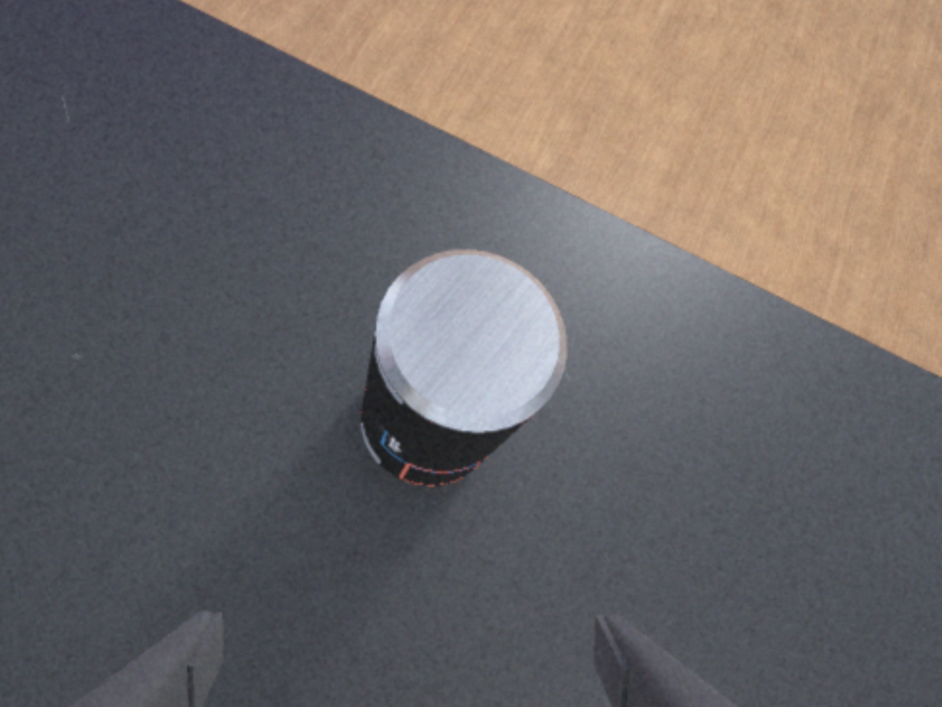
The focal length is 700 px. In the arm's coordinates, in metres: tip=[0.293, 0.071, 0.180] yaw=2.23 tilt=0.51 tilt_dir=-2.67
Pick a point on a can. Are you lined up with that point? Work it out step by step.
Can: pixel (458, 364)
Where the gripper would land: (368, 620)
Error right in the picture ≈ 0.020 m
Error up in the picture ≈ 0.080 m
Picture right, in the arm's axes = (cos(yaw), sin(yaw)) = (cos(2.23), sin(2.23)) = (-0.612, 0.790)
Picture up, in the arm's axes = (-sin(yaw), cos(yaw)) = (-0.790, -0.612)
Move = error right · picture right + error up · picture up = 0.020 · (-0.612, 0.790) + 0.080 · (-0.790, -0.612) = (-0.075, -0.033) m
Goal = tip + move = (0.293, 0.071) + (-0.075, -0.033) = (0.218, 0.038) m
Length of the move = √((-0.075)² + (-0.033)²) = 0.082 m
Lined up (within 0.02 m)? 0.082 ≥ 0.02, so no
